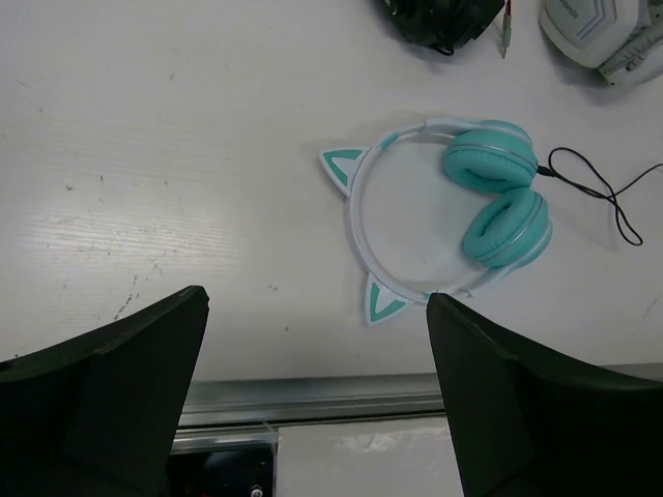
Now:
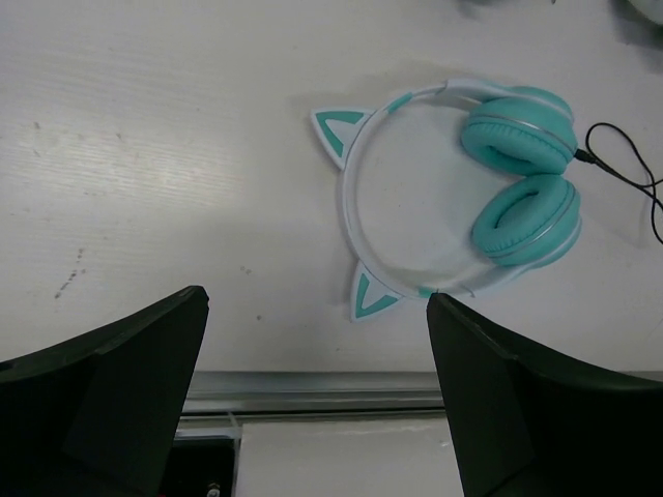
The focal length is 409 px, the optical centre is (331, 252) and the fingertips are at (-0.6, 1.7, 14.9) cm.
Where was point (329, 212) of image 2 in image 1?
[340, 233]
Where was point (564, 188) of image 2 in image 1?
[532, 197]
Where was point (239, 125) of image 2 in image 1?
[261, 168]
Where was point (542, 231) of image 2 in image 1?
[519, 233]
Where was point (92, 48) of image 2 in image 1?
[143, 117]
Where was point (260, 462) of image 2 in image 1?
[296, 465]
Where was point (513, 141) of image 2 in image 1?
[484, 162]
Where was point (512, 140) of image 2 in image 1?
[483, 161]
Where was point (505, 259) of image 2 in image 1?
[492, 261]
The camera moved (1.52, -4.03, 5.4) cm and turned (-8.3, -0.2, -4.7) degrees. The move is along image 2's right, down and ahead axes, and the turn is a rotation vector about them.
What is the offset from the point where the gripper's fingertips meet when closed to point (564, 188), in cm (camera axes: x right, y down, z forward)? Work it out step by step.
In image 1: (532, 197)
Lens distortion: small
With the camera's turn undone = (532, 197) rotated by (8.3, 0.2, 4.7) degrees = (546, 152)
Shift in y = 152 − 188 = -36 px
Pixels from centre = 152 − 252 = -100 px
Depth = (focal length × move down − pixels from centre × move ahead) ÷ shift = (409 × (-4.03) − (-100) × 5.4) ÷ (-36) = (-1648.27 − (-540)) ÷ (-36) = -1108.27 ÷ (-36) = 30.8 cm
Right of the camera ≈ 17.7 cm
Down from the camera ≈ -4.8 cm
From the fingertips = (right, down, depth) − fingertips = (17.7, -4.8, 30.8) − (-0.6, 1.7, 14.9) = (18.3, -6.5, 15.9) cm
Between the fingers? no
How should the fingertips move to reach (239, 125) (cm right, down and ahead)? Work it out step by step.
In image 1: (261, 168)
Lens distortion: small
With the camera's turn undone = (261, 168) rotated by (8.3, 0.2, 4.7) degrees = (269, 98)
Shift in x = 269 − 239 = 30 px
Pixels from centre = 269 − 331 = -62 px
Depth = (focal length × move right − pixels from centre × move ahead) ÷ shift = (409 × 1.52 − (-62) × 5.4) ÷ 30 = (621.68 − (-334.8)) ÷ 30 = 956.48 ÷ 30 = 31.9 cm
Right of the camera = (x − centre x) × depth ÷ focal length = (239 − 331) × 31.9 ÷ 409 = -7.2 cm
Down from the camera = (y − centre y) × depth ÷ focal length = (125 − 252) × 31.9 ÷ 409 = -9.9 cm
From the fingertips = (right, down, depth) − fingertips = (-7.2, -9.9, 31.9) − (-0.6, 1.7, 14.9) = (-6.6, -11.6, 17.0) cm
Between the fingers? no
